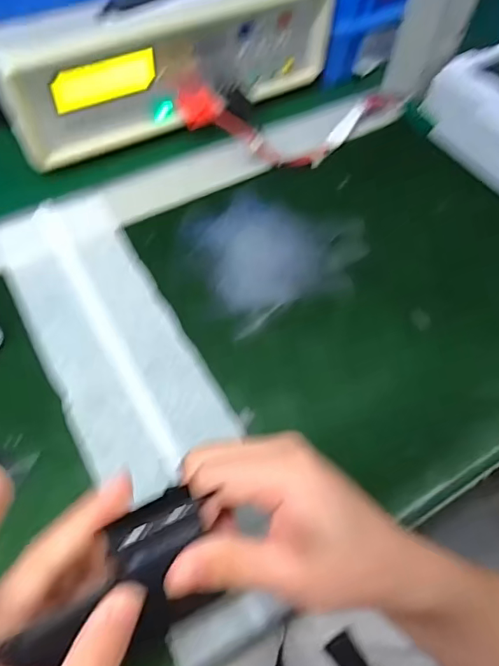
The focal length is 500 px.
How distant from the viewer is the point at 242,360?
1.155ft

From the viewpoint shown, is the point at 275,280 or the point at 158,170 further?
the point at 158,170

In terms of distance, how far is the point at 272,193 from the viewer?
0.43m

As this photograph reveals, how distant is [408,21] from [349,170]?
13.7cm

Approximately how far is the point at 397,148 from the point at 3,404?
389 mm

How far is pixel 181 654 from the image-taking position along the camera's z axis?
26.0cm

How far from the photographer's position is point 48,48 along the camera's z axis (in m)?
0.36

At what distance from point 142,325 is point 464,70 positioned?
370 mm

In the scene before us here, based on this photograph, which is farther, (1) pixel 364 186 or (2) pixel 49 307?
(1) pixel 364 186

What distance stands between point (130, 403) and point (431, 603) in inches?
8.07

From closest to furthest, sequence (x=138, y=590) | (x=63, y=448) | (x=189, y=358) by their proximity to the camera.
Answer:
(x=138, y=590)
(x=63, y=448)
(x=189, y=358)

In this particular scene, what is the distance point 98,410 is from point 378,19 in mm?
436

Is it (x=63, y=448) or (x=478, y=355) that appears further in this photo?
(x=478, y=355)

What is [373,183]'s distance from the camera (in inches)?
17.34

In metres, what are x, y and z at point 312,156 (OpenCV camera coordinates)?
(0.057, -0.159, 0.455)

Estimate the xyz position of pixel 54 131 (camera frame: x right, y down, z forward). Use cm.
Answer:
(-15.7, -16.2, 40.5)

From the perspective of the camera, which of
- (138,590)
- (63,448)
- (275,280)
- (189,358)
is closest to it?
(138,590)

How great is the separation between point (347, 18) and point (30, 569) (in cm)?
48.9

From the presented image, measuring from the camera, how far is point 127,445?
12.44 inches

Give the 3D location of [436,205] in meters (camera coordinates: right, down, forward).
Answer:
(0.156, -0.106, 0.422)

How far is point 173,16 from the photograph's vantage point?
39.1 centimetres

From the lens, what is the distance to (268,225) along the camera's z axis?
41.4 cm

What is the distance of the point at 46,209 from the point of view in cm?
41.4
